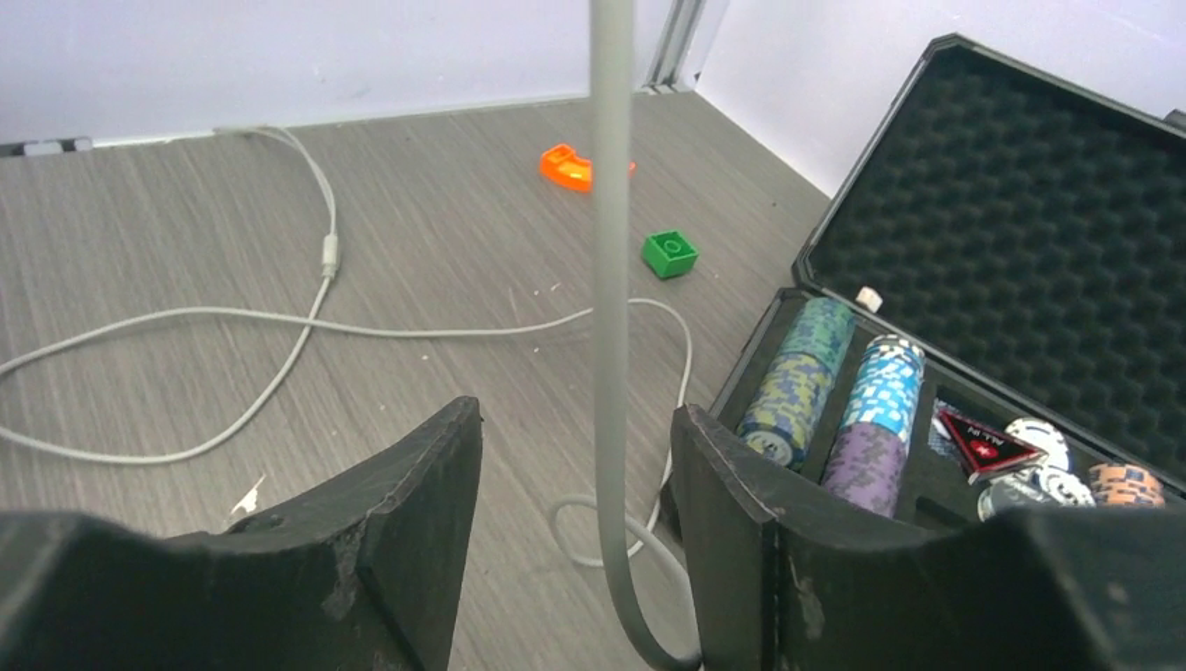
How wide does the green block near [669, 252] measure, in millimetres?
41 mm
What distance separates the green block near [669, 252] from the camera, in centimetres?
48.4 cm
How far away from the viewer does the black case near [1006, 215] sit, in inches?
17.1 in
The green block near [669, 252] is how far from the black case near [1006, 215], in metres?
0.244 m
